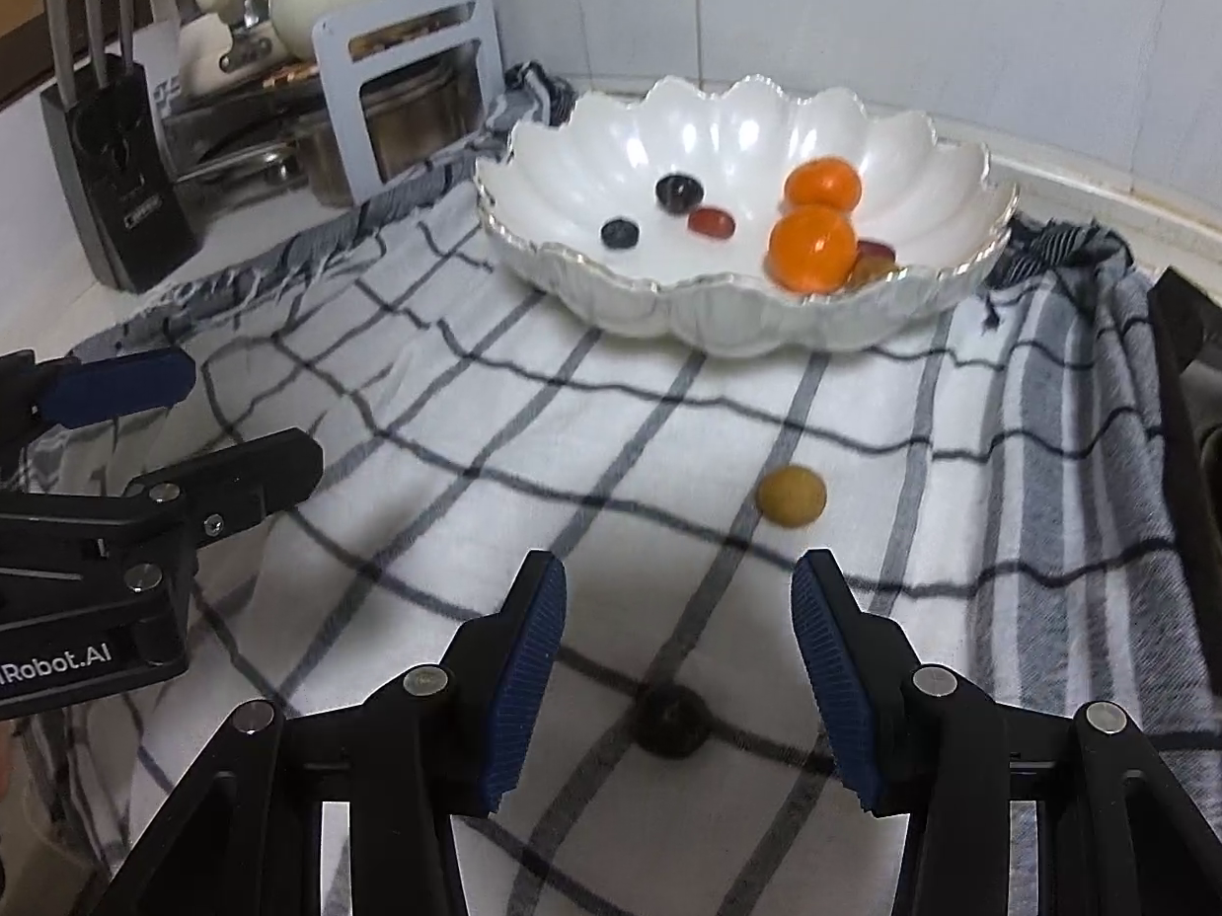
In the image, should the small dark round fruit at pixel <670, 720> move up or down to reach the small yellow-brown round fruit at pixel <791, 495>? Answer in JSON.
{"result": "up"}
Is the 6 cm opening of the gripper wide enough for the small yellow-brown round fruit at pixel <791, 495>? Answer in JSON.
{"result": true}
